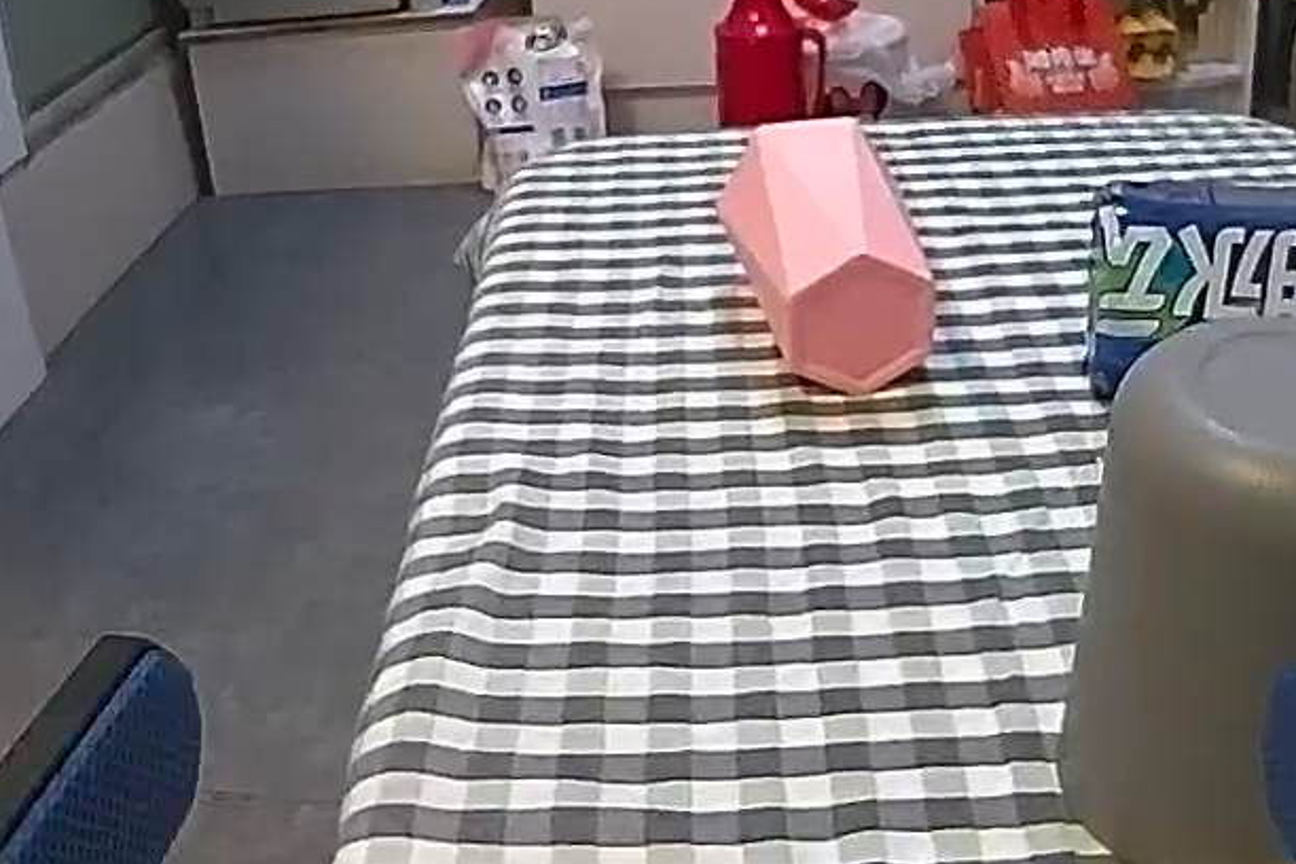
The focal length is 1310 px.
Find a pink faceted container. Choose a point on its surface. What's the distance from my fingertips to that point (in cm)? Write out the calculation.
Where the fingertips would meet: pixel (725, 622), depth ≈ 13.1 cm
Pink faceted container: pixel (816, 223), depth ≈ 42.1 cm
Forward = object depth - fingertip depth = 42.1 - 13.1 = 29.0 cm
Right of the fingertips ≈ 2.9 cm
Down from the fingertips ≈ -5.4 cm
Straight-line distance = √(forward² + right² + down²) = √(29.0² + 2.9² + (-5.4)²) = 29.6 cm
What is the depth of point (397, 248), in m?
1.838
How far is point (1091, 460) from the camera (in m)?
0.380
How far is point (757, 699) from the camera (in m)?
0.300
